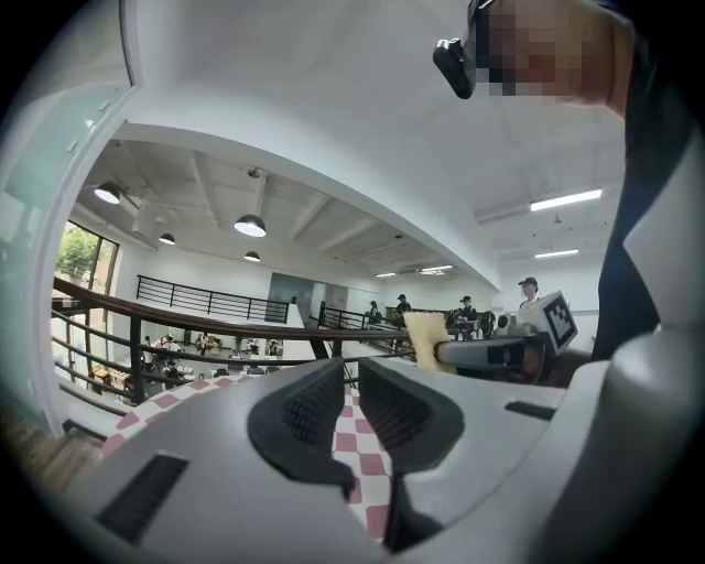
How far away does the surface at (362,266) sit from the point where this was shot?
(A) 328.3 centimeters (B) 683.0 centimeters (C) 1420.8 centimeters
(B)

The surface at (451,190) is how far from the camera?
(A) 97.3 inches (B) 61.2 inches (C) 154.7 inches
(A)

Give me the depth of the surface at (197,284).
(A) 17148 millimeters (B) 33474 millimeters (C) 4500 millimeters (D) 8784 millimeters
(C)

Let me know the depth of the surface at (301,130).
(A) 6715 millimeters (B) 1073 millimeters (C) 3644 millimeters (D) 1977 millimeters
(B)

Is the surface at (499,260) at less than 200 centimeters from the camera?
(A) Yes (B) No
(B)

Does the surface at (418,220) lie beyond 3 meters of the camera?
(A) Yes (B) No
(B)

